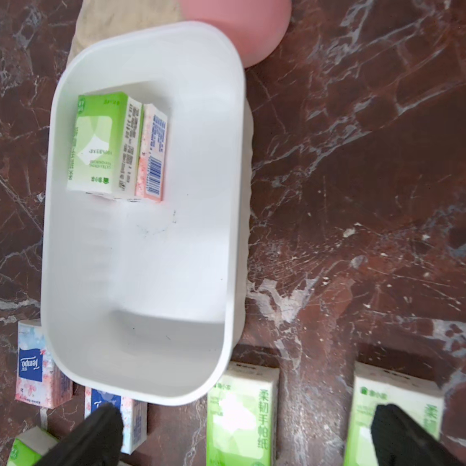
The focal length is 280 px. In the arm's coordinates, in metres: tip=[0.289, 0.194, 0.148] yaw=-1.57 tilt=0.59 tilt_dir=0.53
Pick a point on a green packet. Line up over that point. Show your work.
Green packet: pixel (95, 144)
Going straight down, the gripper lands at: (304, 328)
Error right in the image ≈ -0.151 m
Error up in the image ≈ 0.132 m
Image right, in the arm's axes = (cos(yaw), sin(yaw)) = (cos(-1.57), sin(-1.57)) = (0.001, -1.000)
Image up, in the arm's axes = (-sin(yaw), cos(yaw)) = (1.000, 0.001)
Move = error right × image right + error up × image up = -0.151 × (0.001, -1.000) + 0.132 × (1.000, 0.001) = (0.132, 0.151) m
New position = tip + move = (0.289, 0.194) + (0.132, 0.151) = (0.421, 0.345) m
Length of the move = √(0.132² + 0.151²) = 0.201 m
Lined up before the move (within 0.02 m)? 0.201 ≥ 0.02, so no
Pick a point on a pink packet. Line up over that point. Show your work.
Pink packet: pixel (154, 130)
Going straight down, the gripper lands at: (304, 328)
Error right in the image ≈ -0.124 m
Error up in the image ≈ 0.154 m
Image right, in the arm's axes = (cos(yaw), sin(yaw)) = (cos(-1.57), sin(-1.57)) = (0.001, -1.000)
Image up, in the arm's axes = (-sin(yaw), cos(yaw)) = (1.000, 0.001)
Move = error right × image right + error up × image up = -0.124 × (0.001, -1.000) + 0.154 × (1.000, 0.001) = (0.154, 0.124) m
New position = tip + move = (0.289, 0.194) + (0.154, 0.124) = (0.443, 0.318) m
Length of the move = √(0.154² + 0.124²) = 0.198 m
Lined up before the move (within 0.02 m)? 0.198 ≥ 0.02, so no
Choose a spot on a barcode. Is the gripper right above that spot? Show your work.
Barcode: pixel (154, 177)
Going straight down, the gripper lands at: (304, 328)
Error right in the image ≈ -0.128 m
Error up in the image ≈ 0.118 m
Image right, in the arm's axes = (cos(yaw), sin(yaw)) = (cos(-1.57), sin(-1.57)) = (0.001, -1.000)
Image up, in the arm's axes = (-sin(yaw), cos(yaw)) = (1.000, 0.001)
Move = error right × image right + error up × image up = -0.128 × (0.001, -1.000) + 0.118 × (1.000, 0.001) = (0.118, 0.128) m
New position = tip + move = (0.289, 0.194) + (0.118, 0.128) = (0.407, 0.322) m
Length of the move = √(0.118² + 0.128²) = 0.174 m
Lined up (within 0.02 m)? 0.174 ≥ 0.02, so no
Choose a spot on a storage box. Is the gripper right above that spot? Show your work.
Storage box: pixel (158, 269)
Going straight down, the gripper lands at: (304, 328)
Error right in the image ≈ -0.135 m
Error up in the image ≈ 0.042 m
Image right, in the arm's axes = (cos(yaw), sin(yaw)) = (cos(-1.57), sin(-1.57)) = (0.001, -1.000)
Image up, in the arm's axes = (-sin(yaw), cos(yaw)) = (1.000, 0.001)
Move = error right × image right + error up × image up = -0.135 × (0.001, -1.000) + 0.042 × (1.000, 0.001) = (0.042, 0.135) m
New position = tip + move = (0.289, 0.194) + (0.042, 0.135) = (0.331, 0.329) m
Length of the move = √(0.042² + 0.135²) = 0.141 m
Lined up (within 0.02 m)? 0.141 ≥ 0.02, so no
